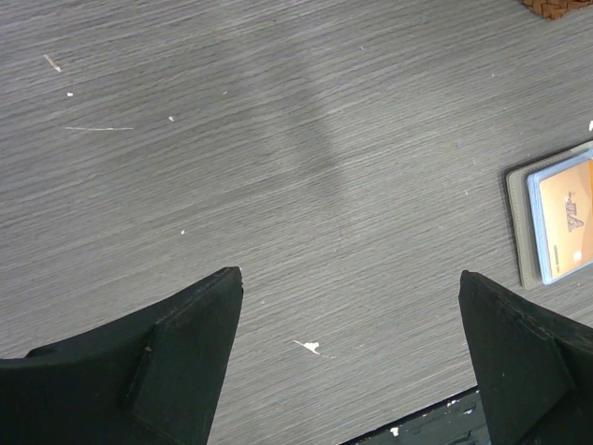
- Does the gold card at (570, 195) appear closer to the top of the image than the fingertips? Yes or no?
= Yes
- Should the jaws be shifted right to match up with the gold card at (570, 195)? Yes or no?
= Yes
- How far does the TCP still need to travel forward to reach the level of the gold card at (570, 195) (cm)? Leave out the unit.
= 13.7
